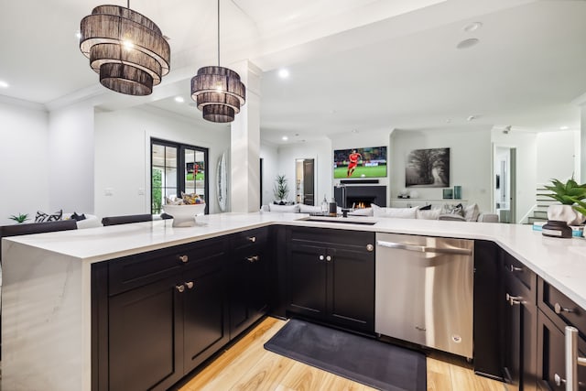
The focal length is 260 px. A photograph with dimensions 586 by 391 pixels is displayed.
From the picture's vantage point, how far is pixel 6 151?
409 centimetres

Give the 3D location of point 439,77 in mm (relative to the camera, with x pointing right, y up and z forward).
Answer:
(2063, 1668, 3645)

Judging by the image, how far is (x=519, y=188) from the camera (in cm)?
729

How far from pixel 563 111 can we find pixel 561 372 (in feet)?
21.7

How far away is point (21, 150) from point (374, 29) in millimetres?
5650

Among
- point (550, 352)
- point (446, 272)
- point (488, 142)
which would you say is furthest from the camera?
point (488, 142)

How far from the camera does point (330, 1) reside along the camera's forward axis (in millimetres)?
2119

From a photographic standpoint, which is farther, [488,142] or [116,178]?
[488,142]

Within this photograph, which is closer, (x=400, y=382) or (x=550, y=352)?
(x=550, y=352)

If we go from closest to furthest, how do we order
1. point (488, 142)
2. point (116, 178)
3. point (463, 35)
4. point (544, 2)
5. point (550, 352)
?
point (550, 352)
point (544, 2)
point (463, 35)
point (116, 178)
point (488, 142)

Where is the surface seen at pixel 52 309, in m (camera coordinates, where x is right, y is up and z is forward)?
(-1.06, -0.51, 1.14)

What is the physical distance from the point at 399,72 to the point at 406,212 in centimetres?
191

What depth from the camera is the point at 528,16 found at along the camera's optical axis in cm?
236

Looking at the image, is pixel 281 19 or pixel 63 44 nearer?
pixel 281 19

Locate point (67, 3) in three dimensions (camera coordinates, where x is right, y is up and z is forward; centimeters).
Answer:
(-193, 165, 221)

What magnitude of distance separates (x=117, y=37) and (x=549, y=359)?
7.71 ft

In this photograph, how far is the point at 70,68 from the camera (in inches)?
132

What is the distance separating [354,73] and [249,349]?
345cm

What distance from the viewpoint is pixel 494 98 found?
4.48 m

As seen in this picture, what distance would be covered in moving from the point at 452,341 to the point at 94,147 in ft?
16.8

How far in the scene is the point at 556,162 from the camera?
7.42m

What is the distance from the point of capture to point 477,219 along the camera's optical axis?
401 cm

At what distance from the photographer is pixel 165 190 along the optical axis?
533 centimetres
